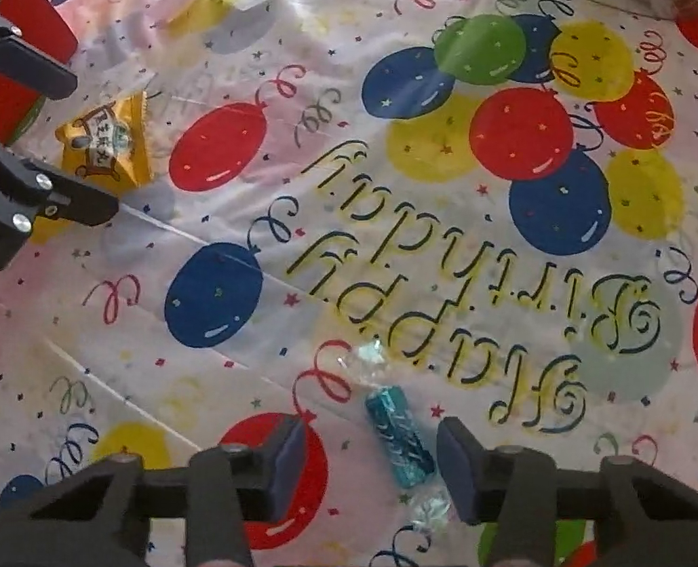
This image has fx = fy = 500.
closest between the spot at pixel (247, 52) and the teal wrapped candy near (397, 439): The teal wrapped candy near (397, 439).
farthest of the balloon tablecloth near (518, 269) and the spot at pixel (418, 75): The spot at pixel (418, 75).
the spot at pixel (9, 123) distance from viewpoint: 10 in.
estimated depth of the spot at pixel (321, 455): 7 in.
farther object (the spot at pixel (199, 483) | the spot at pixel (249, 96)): The spot at pixel (249, 96).
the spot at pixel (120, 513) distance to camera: 3 in.
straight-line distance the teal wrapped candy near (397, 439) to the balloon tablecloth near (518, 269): 3 in.
